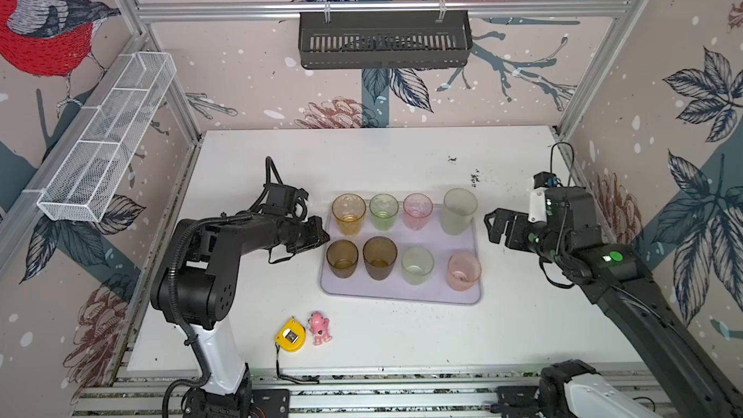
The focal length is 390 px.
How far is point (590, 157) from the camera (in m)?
1.13
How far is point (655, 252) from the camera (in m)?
0.88
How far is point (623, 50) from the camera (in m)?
1.01
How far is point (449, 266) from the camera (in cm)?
86.6
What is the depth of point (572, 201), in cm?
56.5
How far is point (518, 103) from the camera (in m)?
1.20
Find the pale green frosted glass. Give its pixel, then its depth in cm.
(457, 205), 93.1 cm
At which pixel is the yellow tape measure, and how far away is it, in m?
(292, 335), 0.812 m
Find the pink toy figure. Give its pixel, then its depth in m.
(320, 327), 0.830 m
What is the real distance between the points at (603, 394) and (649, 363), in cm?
16.2
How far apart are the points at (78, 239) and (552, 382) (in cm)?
93.1
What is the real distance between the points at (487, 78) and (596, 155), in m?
0.38
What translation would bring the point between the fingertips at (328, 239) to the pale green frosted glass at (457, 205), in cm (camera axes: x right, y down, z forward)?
31.5, -9.3, -5.2
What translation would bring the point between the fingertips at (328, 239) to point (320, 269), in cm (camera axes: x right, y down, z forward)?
-1.4, 6.0, -5.8
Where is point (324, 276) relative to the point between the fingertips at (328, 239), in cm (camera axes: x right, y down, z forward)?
-0.3, 7.4, -6.8
